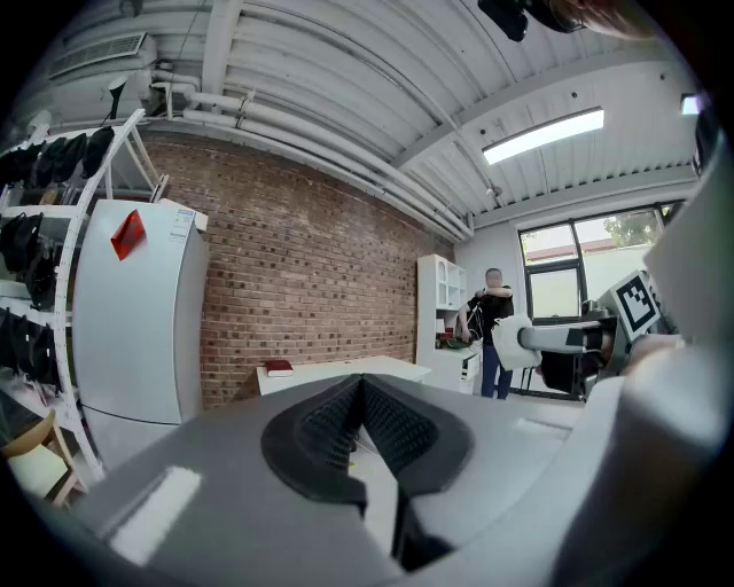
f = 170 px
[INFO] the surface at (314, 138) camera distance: 125 centimeters
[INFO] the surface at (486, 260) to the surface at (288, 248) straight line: 318 centimeters
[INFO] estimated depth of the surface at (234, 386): 96 centimeters
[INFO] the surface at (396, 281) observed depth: 203 centimeters
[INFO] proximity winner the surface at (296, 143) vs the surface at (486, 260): the surface at (296, 143)
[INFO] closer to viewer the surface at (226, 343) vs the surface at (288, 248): the surface at (226, 343)
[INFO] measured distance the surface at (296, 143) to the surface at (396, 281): 172 centimeters
